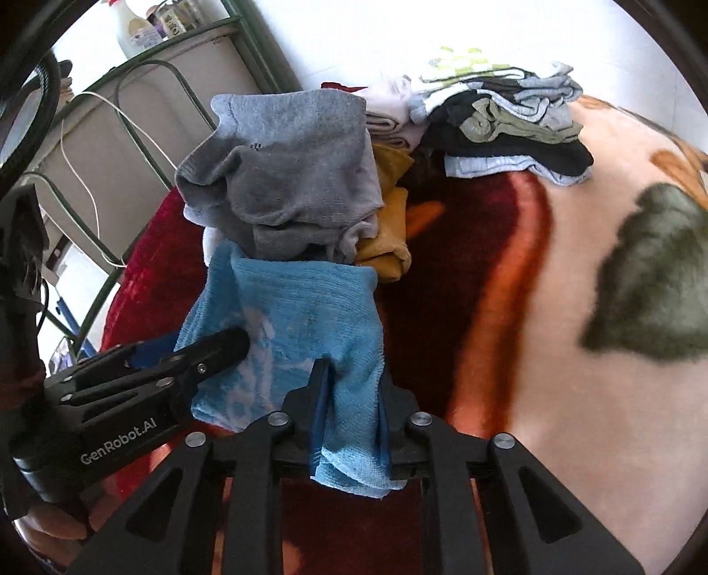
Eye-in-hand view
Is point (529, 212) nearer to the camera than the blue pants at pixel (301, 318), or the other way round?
I'd say the blue pants at pixel (301, 318).

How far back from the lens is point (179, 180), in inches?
That's 5.4 inches.

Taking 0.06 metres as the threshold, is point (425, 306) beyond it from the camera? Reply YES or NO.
YES.

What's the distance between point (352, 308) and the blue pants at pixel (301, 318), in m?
Somewhere around 0.023 metres.

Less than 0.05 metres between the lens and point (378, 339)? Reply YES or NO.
NO.

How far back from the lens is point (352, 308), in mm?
Depth: 112 millimetres.

